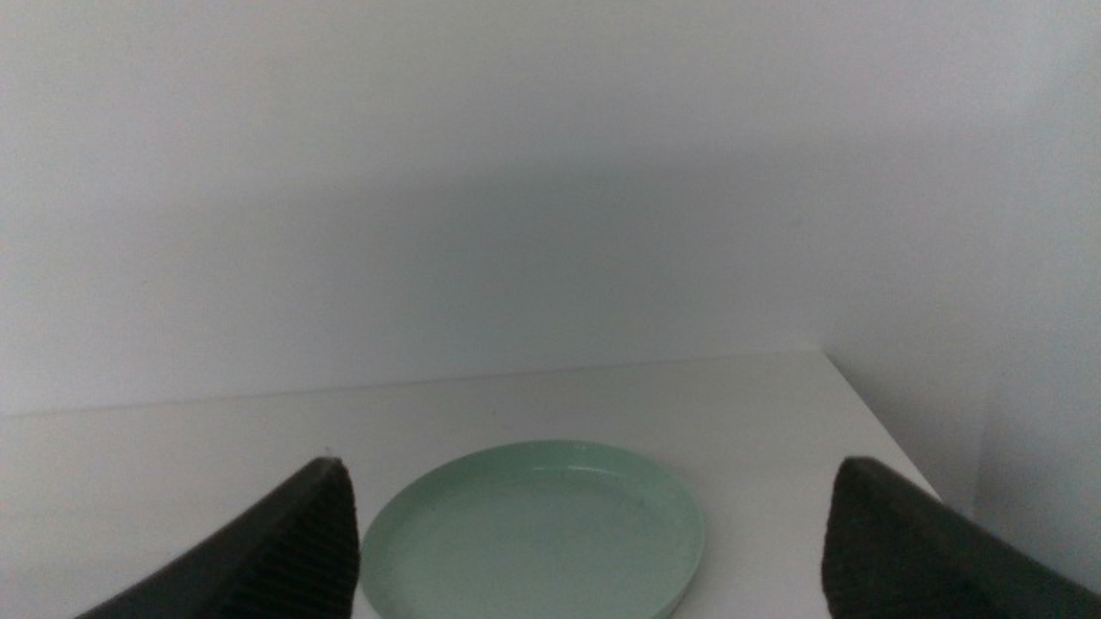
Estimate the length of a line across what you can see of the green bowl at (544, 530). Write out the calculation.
Real size ≈ 19.2 cm
Opposite edges: (369, 529), (702, 529)
Size in the image = 702 - 369 = 333 px
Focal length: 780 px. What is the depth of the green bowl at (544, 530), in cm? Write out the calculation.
Depth = focal length · real size / size in the image = 780 · 19.2 / 333 = 45.0 cm
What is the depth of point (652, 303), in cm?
65.5
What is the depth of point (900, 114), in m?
0.599
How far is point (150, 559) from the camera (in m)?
0.463
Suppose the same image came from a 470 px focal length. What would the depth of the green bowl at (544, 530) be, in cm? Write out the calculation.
Depth = focal length · real size / size in the image = 470 · 19.2 / 333 = 27.1 cm
